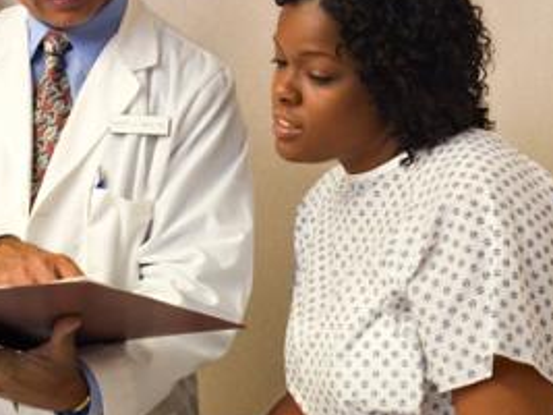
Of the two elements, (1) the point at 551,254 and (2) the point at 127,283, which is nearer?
(1) the point at 551,254

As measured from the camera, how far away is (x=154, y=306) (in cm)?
108

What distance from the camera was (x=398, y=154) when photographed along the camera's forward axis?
1.27 meters

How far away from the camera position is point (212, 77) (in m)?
1.59

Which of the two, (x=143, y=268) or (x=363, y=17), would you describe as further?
(x=143, y=268)

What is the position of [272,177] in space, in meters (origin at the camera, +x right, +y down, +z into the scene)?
(-0.01, -0.06, 2.25)

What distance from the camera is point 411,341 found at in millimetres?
1124

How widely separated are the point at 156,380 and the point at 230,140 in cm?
38

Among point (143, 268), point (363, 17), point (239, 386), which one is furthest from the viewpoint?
point (239, 386)

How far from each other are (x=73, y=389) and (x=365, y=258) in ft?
1.29

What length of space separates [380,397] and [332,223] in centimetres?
28

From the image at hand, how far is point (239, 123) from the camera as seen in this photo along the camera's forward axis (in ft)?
5.27

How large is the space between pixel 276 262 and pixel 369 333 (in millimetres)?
1094

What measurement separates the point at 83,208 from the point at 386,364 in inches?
21.4

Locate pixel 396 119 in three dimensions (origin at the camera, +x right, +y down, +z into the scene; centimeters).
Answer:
(14, -10, 124)

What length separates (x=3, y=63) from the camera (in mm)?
1577

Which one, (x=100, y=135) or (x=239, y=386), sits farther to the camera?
(x=239, y=386)

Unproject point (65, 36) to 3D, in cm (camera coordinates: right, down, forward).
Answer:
(-31, -25, 159)

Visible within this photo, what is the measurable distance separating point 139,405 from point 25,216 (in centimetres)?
31

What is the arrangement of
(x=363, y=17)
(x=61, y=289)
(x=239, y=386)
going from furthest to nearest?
(x=239, y=386)
(x=363, y=17)
(x=61, y=289)

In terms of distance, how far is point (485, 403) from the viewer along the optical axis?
3.50 feet

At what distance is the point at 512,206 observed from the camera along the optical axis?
1.10 meters

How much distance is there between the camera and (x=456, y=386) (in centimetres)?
107
